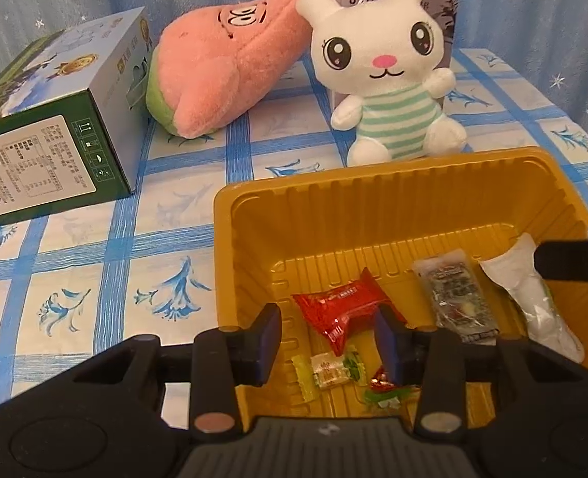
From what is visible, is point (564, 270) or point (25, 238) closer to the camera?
point (564, 270)

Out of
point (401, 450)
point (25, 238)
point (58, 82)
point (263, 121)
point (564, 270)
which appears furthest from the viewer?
point (263, 121)

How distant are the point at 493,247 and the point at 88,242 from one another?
14.56 inches

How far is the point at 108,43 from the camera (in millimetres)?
354

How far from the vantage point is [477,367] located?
0.284 feet

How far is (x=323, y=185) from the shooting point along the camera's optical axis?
26.7 cm

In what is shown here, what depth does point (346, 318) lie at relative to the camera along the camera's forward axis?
0.795 feet

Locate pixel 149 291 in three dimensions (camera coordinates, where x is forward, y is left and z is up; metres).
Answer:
(0.303, 0.119, -0.044)

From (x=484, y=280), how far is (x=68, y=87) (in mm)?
395

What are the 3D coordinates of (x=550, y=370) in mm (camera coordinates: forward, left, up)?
(71, -58, -31)

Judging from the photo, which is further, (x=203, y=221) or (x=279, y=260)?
(x=203, y=221)

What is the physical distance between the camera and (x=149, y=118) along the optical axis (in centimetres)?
45.0

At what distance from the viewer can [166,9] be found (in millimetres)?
545

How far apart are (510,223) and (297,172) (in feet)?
0.681

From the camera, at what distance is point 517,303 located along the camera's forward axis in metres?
0.246

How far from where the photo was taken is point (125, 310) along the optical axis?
11.54 inches

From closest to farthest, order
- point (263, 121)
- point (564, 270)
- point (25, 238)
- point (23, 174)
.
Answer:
point (564, 270), point (23, 174), point (25, 238), point (263, 121)

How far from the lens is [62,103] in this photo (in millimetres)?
282

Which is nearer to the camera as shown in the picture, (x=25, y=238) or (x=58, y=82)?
(x=58, y=82)

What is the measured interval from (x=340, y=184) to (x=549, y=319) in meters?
0.183

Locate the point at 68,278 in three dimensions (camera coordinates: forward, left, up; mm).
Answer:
(315, 210, -38)

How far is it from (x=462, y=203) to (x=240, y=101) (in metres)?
0.248

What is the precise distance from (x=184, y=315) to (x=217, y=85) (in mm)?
211
